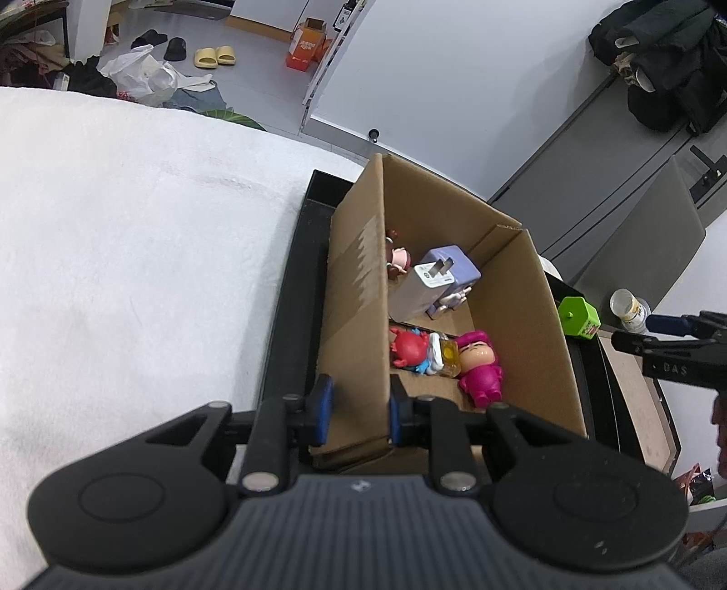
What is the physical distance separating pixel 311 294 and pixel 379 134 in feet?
4.132

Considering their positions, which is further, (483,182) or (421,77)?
(483,182)

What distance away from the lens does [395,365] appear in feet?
0.792

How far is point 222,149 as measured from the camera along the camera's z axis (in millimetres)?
301

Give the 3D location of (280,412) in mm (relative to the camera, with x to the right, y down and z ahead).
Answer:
(-23, 31, 90)

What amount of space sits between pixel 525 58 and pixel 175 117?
1291mm

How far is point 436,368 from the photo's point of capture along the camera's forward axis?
0.244 metres

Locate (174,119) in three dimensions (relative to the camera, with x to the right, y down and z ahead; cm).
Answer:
(-20.6, -20.2, 29.2)

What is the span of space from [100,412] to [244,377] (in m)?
0.097

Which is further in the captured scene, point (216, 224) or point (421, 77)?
point (421, 77)

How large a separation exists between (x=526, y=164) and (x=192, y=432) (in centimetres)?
166.0

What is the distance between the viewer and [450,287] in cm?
27.2

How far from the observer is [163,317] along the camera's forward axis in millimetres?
195

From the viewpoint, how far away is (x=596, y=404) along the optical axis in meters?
0.362

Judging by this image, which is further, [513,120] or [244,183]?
[513,120]

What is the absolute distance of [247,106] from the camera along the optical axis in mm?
1189

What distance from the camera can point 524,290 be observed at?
265 millimetres

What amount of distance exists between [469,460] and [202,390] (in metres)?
0.170

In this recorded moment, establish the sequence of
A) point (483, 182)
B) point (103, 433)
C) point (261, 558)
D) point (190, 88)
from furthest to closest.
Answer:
point (483, 182) > point (190, 88) > point (103, 433) > point (261, 558)

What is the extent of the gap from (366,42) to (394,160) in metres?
1.108

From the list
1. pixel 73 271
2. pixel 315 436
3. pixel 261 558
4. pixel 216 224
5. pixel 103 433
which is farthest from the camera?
pixel 216 224

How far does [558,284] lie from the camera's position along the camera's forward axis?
0.418 metres

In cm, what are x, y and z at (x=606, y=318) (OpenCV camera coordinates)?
(56.9, 3.9, 63.1)
